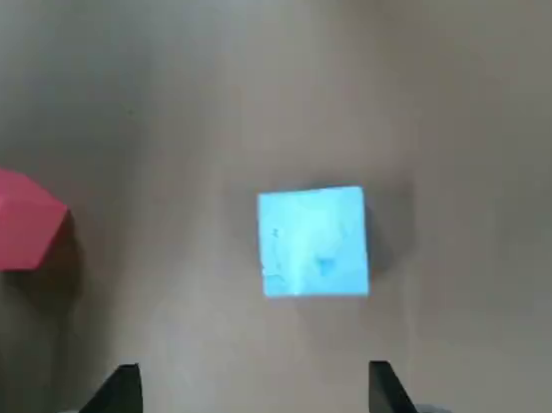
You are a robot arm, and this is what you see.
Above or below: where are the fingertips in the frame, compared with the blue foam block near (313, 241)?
In the frame, the fingertips are below the blue foam block near (313, 241).
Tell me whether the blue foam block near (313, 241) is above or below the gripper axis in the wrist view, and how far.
I'd say 0.041 meters up.
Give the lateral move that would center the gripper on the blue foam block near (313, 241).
0.027 meters right to line up with the blue foam block near (313, 241).
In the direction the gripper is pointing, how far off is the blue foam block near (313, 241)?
I'd say 0.064 meters.
